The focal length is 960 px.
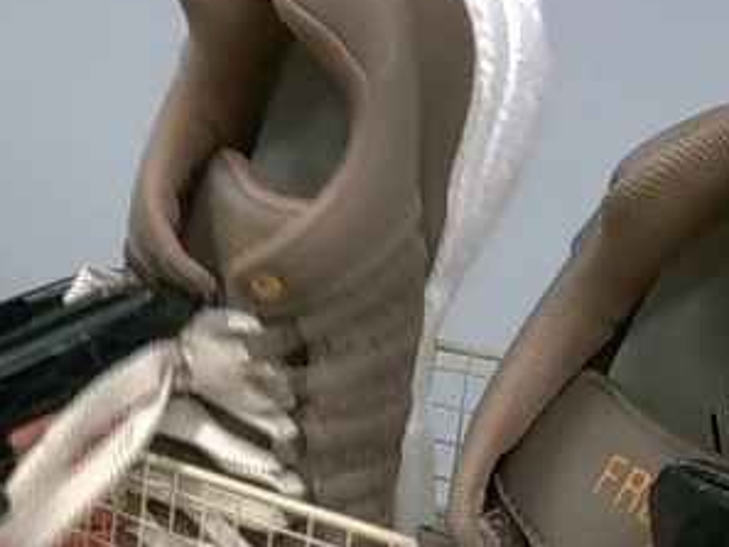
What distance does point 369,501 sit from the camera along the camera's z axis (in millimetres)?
247

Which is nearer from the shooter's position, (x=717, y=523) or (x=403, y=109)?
(x=717, y=523)

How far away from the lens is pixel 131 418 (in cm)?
23.8

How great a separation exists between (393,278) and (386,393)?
0.030 metres

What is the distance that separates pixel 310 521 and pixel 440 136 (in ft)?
0.326

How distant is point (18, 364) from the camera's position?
22.8cm

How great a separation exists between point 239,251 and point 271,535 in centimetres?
7.3

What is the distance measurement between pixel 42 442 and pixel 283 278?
0.243 feet

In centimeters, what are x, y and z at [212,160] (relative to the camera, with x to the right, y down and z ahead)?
(-4.0, -2.9, 24.9)

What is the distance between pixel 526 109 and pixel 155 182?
9.4 centimetres

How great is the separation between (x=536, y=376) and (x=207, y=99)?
10.4cm

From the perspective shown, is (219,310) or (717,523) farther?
(219,310)

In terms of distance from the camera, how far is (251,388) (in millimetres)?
243

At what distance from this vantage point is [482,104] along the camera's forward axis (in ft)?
0.804

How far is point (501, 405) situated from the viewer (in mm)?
214

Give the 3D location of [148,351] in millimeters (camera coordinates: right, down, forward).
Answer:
(-57, 20, 244)

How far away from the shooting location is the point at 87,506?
9.01 inches

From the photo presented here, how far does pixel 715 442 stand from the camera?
0.738ft

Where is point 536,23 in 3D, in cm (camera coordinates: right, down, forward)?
(4.1, -6.0, 25.1)

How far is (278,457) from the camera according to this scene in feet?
0.795
